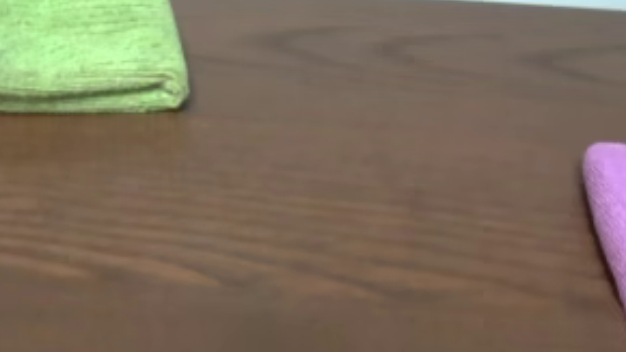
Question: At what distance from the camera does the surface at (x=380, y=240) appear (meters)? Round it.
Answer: 0.36 m.

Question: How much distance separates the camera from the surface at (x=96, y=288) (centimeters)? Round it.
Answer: 31 cm.

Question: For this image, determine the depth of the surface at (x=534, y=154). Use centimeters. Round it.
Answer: 43 cm.

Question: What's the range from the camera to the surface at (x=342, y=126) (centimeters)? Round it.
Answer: 44 cm.

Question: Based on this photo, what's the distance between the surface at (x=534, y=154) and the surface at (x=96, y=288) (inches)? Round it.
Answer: 10 in.

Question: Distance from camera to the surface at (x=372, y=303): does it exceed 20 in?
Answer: Nope.

